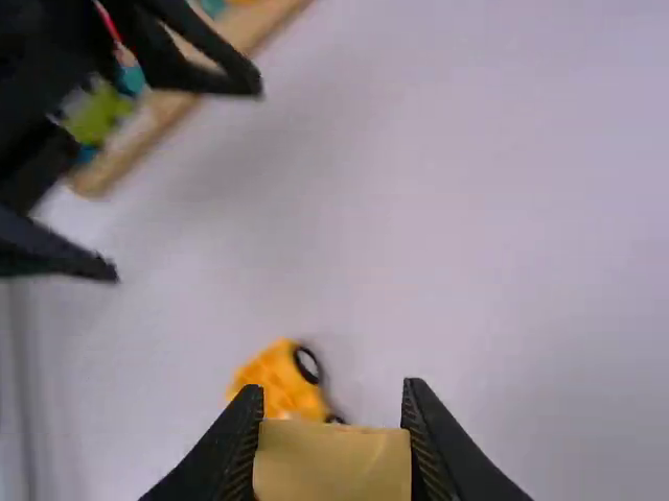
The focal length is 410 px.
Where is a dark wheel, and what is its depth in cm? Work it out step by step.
Pixel: (307, 364)
Opposite edges: (298, 348), (319, 384)
Size in pixels = sqrt((319 - 298)^2 + (384 - 348)^2) = 42 px
Actual size ≈ 2.7 cm
Distance = focal length * actual size / size in pixels = 410 * 2.7 / 42 = 26.4 cm
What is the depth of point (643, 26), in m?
0.24
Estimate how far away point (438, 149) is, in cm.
28.0
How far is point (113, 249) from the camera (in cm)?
40.6
